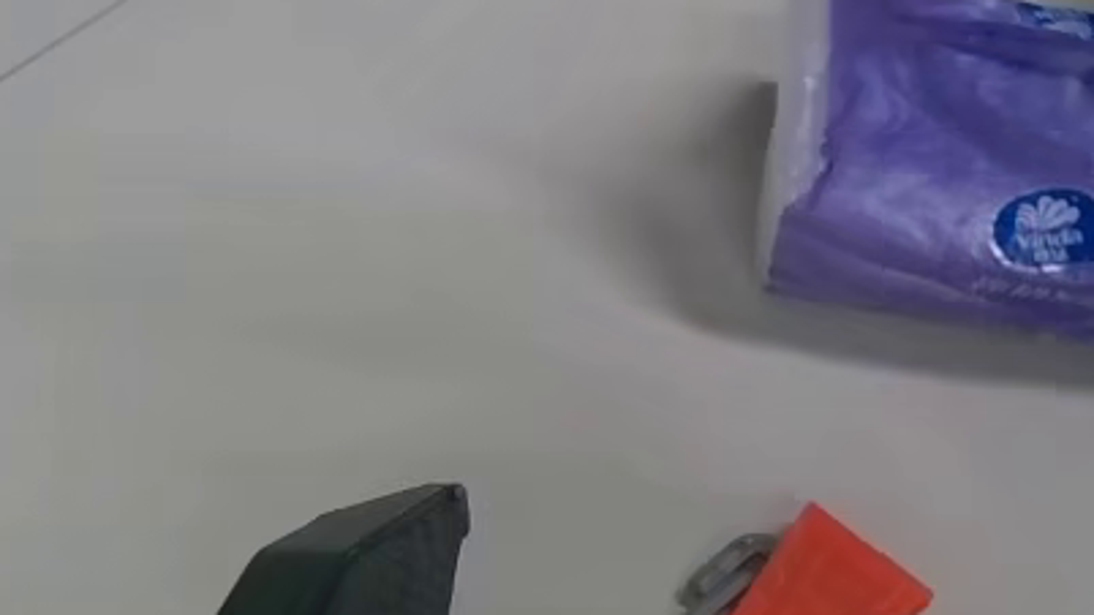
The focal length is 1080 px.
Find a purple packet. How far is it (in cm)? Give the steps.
Position in the image: (989, 159)
Edge pixels: (1013, 325), (1059, 10)
Size in pixels = √((1059 - 1013)² + (325 - 10)²) = 318 px
Actual size ≈ 7.8 cm
Distance from the camera = focal length × actual size / size in pixels = 1080 × 7.8 / 318 = 26.5 cm
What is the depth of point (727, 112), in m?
0.301
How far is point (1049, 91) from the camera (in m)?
0.254
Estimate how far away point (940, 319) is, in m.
0.259
